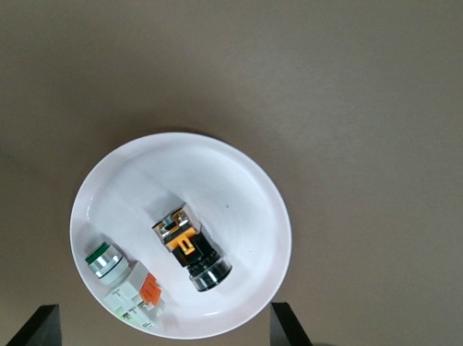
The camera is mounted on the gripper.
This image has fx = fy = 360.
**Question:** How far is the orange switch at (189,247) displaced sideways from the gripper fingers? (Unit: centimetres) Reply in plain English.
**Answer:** The side offset from the fingertips to the orange switch at (189,247) works out to 1.3 cm right.

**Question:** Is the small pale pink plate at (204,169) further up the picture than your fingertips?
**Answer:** Yes.

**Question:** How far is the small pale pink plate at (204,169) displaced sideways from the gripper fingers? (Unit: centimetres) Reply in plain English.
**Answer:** The side offset from the fingertips to the small pale pink plate at (204,169) works out to 2.5 cm right.

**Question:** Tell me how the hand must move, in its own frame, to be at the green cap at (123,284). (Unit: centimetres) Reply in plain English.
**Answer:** The TCP reaches the green cap at (123,284) after a tool-frame translation of 4.1 cm left, 4.0 cm down and 12.2 cm forward.

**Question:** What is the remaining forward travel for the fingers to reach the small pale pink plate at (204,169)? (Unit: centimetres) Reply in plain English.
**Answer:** The small pale pink plate at (204,169) lies ahead of the gripper tips, along the gripper axis, by 13.5 cm.

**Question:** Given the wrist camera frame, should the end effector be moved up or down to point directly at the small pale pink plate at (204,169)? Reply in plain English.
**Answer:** For the fingers to point right at the small pale pink plate at (204,169), the wrist-cam view says move up.

